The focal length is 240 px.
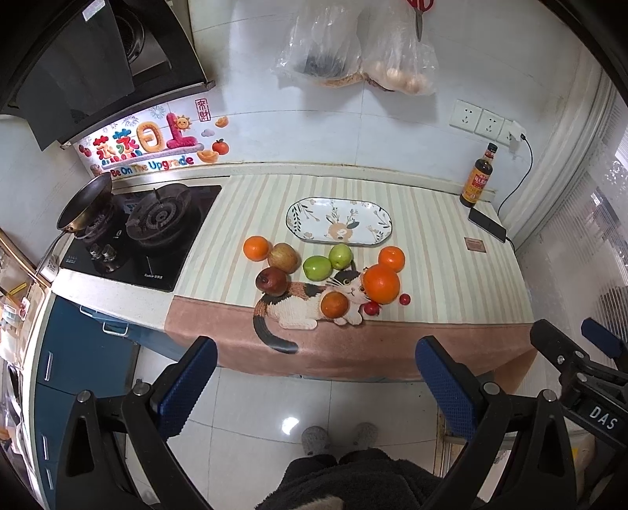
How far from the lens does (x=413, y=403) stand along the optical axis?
3.452 ft

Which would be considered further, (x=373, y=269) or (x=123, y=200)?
(x=123, y=200)

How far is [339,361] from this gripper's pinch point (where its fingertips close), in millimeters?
376

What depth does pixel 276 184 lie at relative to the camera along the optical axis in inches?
29.29

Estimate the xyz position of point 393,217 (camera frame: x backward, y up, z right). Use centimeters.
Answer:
(-66.6, 14.3, 22.4)

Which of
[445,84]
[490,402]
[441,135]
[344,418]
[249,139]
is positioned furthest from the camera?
[344,418]

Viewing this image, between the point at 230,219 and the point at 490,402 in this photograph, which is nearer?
the point at 490,402

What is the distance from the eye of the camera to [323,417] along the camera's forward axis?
3.376 ft

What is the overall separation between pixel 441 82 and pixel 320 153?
1.444 feet

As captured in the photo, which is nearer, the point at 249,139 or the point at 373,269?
the point at 373,269

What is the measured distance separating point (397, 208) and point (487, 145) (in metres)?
0.395

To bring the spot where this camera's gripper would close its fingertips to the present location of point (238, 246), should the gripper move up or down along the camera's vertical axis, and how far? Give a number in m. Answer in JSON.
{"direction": "up", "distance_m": 0.088}

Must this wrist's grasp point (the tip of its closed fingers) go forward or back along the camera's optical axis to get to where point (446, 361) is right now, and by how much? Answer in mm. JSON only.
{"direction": "back", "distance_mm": 46}

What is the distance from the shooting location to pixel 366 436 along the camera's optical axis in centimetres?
92.3

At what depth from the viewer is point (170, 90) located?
425 mm

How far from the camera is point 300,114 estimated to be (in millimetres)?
591

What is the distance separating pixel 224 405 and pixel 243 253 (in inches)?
36.74

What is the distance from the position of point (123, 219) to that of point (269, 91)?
0.685m

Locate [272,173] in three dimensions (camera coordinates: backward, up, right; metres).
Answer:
(-0.768, 0.317, -0.146)

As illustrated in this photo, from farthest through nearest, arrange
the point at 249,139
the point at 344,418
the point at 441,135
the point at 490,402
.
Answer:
the point at 344,418 → the point at 249,139 → the point at 441,135 → the point at 490,402

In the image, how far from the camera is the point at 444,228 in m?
0.648

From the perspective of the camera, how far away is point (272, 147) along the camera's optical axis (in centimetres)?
69.6

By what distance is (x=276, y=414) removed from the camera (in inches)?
40.85

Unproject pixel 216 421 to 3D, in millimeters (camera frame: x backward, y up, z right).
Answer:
(-993, -813, -522)

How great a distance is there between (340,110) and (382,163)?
0.746 feet

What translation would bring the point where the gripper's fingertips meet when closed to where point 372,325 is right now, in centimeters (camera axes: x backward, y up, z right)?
(-36.3, -8.9, 12.1)

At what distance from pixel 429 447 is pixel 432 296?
101.5cm
